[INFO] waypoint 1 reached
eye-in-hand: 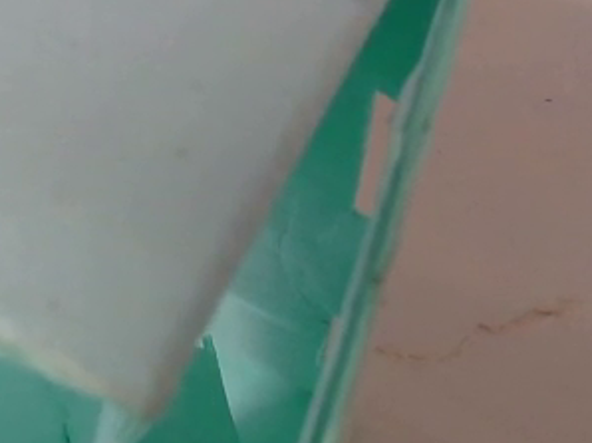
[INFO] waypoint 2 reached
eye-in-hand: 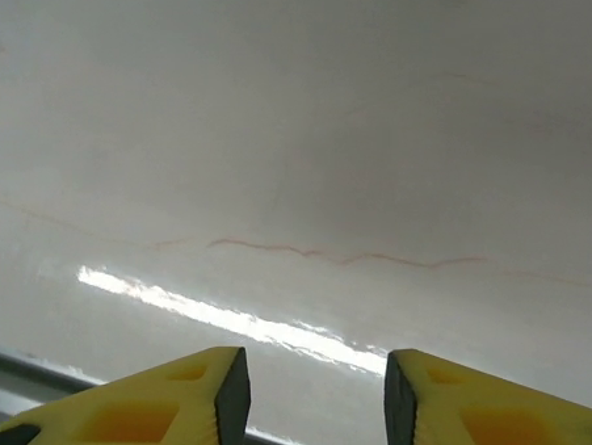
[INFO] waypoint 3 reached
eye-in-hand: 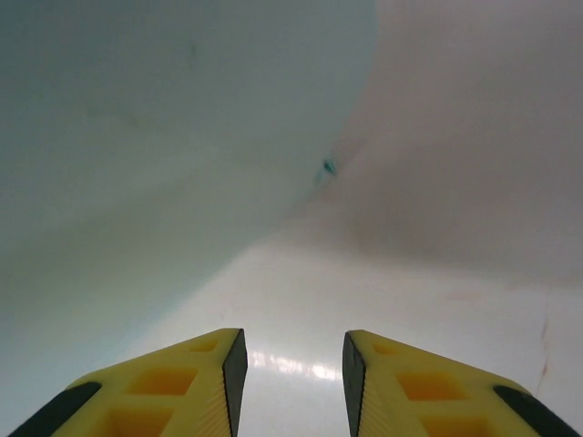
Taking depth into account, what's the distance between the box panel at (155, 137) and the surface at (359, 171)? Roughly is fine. Estimated: 4 inches.
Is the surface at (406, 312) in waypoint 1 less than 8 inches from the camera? Yes
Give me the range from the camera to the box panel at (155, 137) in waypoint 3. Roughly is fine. It's 7 inches away.
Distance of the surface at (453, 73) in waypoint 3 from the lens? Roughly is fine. Depth: 5 inches.
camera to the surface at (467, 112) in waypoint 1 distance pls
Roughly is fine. Around 6 inches.
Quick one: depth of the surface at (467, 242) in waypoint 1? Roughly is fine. It's 6 inches away.
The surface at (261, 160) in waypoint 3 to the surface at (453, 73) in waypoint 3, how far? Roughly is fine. I get 3 inches.
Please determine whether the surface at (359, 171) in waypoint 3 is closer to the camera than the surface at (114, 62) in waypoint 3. Yes
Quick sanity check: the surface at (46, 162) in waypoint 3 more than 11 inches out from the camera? No
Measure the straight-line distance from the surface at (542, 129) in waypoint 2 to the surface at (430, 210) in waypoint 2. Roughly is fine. Roughly 2 inches in a straight line.
